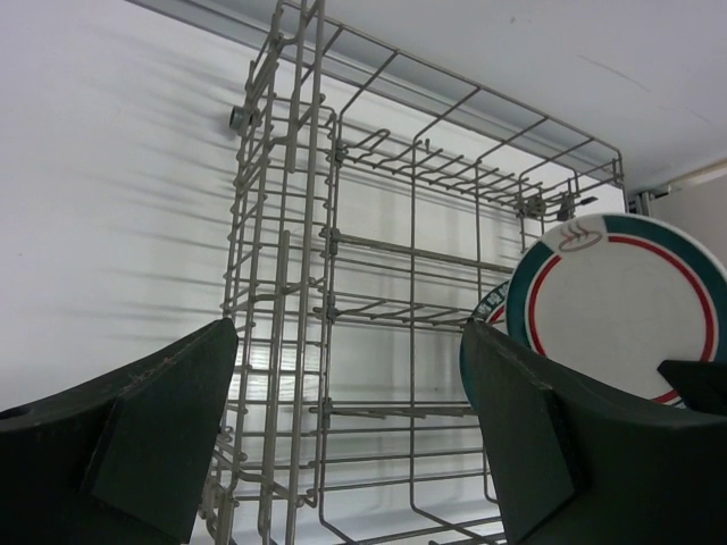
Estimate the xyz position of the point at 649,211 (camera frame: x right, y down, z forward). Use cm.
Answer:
(69.2, -15.0, 108.4)

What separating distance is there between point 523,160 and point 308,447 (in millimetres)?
569

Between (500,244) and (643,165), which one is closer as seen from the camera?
(500,244)

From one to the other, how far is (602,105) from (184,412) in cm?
85.5

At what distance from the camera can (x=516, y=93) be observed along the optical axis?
72.3 centimetres

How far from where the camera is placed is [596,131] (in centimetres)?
83.2

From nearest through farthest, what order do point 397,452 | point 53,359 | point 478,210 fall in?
point 53,359 < point 397,452 < point 478,210

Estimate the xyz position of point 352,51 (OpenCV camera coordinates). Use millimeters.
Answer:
(-21, -303, 606)

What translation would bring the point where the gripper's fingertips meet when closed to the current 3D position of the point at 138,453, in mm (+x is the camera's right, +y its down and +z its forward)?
(-36, 15, -67)

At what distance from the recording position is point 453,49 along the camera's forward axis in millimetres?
632

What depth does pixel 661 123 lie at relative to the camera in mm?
808

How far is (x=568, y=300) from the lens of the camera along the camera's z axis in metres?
0.430

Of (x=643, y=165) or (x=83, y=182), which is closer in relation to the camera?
(x=83, y=182)

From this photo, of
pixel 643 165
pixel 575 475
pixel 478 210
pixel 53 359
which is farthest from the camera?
pixel 643 165

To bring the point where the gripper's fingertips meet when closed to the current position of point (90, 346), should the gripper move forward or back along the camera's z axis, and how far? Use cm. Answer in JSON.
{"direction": "forward", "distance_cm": 24.3}

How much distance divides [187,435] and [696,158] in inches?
45.21

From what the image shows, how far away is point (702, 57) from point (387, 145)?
1.606ft

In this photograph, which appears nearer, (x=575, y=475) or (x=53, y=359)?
(x=575, y=475)

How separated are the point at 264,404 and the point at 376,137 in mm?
370

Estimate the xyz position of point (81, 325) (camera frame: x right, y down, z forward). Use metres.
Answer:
(-0.255, 0.047, 0.392)

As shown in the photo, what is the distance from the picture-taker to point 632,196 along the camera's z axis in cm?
110.8

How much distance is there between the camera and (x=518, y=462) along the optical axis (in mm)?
95

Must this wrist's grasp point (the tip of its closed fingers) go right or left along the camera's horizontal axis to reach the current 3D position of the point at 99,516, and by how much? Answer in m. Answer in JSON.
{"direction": "left", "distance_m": 0.037}

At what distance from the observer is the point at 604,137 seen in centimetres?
85.4

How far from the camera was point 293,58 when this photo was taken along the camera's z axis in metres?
0.557

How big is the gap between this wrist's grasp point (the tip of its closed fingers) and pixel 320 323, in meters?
0.365

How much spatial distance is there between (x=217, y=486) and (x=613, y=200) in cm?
84.6
